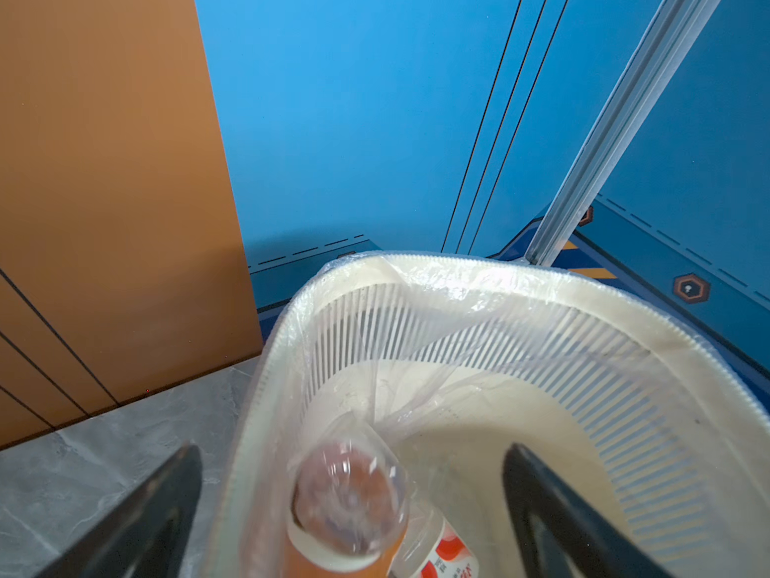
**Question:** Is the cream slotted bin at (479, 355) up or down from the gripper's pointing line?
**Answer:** Move the gripper down.

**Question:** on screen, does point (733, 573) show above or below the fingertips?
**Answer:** Point (733, 573) appears below the fingertips in the photo.

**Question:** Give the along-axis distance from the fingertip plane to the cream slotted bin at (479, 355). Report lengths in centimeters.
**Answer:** Looks like 15.3 centimeters.

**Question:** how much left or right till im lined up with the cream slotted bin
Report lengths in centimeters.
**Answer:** Best guess: 10.6 centimeters right.

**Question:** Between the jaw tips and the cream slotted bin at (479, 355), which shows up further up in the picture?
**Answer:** In the picture, the cream slotted bin at (479, 355) appears further up.

